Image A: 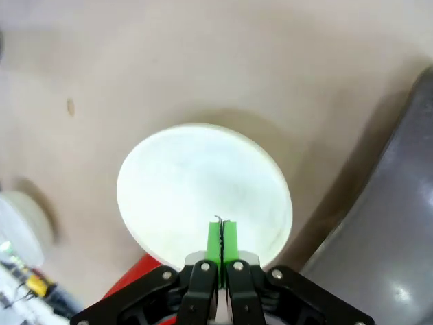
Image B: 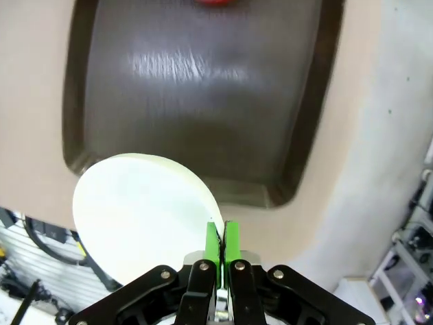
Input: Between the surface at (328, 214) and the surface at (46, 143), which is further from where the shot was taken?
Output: the surface at (328, 214)
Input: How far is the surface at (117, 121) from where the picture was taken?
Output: about 27.7 centimetres
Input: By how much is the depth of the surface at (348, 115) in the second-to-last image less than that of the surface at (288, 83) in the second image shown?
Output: 10.9 centimetres
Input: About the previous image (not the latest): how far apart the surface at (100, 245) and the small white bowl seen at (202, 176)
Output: about 17.6 centimetres
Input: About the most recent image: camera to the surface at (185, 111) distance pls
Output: about 27.3 centimetres
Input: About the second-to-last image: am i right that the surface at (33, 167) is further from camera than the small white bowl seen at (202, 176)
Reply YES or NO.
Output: YES
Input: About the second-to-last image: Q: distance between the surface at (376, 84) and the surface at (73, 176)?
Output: about 27.8 centimetres
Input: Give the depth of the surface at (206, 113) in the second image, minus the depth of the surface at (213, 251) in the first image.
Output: 16.0 centimetres
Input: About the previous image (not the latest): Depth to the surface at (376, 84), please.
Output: about 13.8 centimetres
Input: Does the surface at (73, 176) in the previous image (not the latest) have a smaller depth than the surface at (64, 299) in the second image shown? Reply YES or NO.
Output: YES
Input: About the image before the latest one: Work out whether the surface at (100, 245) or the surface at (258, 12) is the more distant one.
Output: the surface at (100, 245)
